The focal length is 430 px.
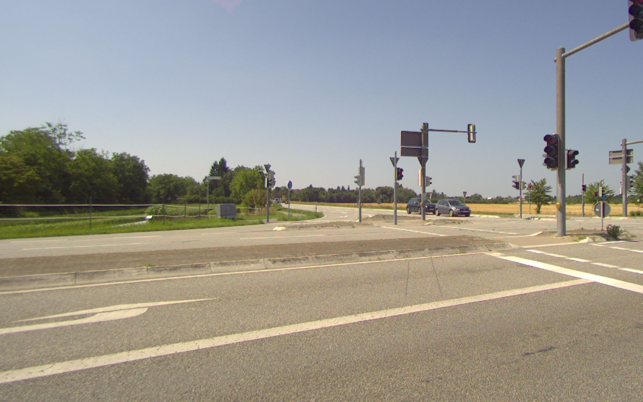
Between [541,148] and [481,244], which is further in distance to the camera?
[541,148]

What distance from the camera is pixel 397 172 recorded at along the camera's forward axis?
2281 centimetres

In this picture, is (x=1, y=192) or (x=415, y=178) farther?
(x=1, y=192)

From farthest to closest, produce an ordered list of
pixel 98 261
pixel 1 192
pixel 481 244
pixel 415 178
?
pixel 1 192
pixel 415 178
pixel 481 244
pixel 98 261

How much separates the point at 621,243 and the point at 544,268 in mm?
6029

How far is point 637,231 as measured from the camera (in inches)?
602

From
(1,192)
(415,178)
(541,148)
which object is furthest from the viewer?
(1,192)

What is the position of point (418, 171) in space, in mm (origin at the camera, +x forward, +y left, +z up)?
(29118, -6754, 1980)

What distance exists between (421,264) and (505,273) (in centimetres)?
160

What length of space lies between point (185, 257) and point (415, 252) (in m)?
4.91

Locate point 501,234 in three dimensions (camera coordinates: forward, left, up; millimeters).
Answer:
(13927, -6071, -1082)

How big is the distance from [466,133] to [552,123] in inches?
701

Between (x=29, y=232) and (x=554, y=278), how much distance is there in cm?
1810

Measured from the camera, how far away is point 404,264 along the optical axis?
831cm

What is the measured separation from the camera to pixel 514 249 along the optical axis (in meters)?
10.3

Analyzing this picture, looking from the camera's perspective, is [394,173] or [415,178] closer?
[394,173]

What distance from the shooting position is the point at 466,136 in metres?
31.3

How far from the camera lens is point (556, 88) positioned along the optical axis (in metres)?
14.0

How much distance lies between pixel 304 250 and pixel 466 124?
26.0 m

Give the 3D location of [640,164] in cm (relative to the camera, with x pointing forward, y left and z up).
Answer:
(5662, -4520, 499)

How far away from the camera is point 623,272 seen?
23.8 feet

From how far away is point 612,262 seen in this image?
838cm

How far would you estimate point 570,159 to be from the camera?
13.6 metres
